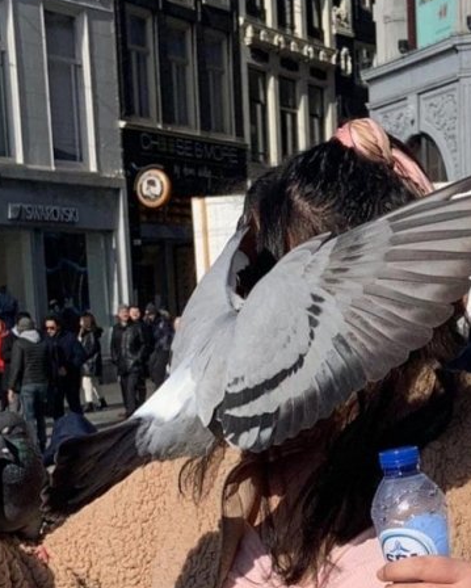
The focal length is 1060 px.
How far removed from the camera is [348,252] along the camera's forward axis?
135cm

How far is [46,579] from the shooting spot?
161cm

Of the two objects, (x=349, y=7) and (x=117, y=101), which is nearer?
(x=117, y=101)

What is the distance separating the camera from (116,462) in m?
1.58

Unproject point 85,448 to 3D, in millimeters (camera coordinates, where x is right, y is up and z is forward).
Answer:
(-220, -226, 1554)

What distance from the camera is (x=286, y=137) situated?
2576cm

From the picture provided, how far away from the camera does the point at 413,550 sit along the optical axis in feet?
3.81

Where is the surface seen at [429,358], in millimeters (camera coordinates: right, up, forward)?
(270, -90, 1469)

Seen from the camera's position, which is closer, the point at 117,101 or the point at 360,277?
the point at 360,277

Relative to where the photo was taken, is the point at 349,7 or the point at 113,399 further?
the point at 349,7

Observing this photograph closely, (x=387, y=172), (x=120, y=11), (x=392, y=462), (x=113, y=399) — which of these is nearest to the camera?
(x=392, y=462)

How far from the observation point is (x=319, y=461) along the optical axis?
1489mm

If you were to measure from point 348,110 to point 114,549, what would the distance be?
87.1 feet

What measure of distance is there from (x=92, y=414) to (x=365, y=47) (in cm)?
1733

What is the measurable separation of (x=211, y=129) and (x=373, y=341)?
21929 millimetres

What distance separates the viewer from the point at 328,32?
26.8 metres

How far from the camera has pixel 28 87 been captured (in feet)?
59.0

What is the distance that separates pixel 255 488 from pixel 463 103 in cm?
1040

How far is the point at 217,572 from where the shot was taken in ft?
4.73

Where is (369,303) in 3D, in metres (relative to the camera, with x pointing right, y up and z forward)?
(0.17, -0.01, 1.31)

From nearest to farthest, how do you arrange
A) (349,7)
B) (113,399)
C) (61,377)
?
(61,377), (113,399), (349,7)

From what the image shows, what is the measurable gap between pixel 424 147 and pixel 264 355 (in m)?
11.2

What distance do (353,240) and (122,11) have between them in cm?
1959
